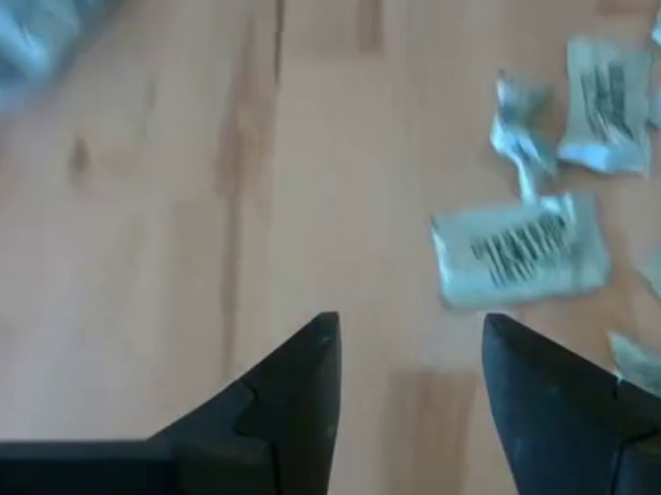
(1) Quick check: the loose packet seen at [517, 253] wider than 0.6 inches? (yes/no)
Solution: yes
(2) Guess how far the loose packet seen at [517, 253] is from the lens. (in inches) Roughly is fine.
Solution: About 7 inches from the camera.
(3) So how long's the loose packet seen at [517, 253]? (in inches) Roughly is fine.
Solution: It comes to about 2 inches.
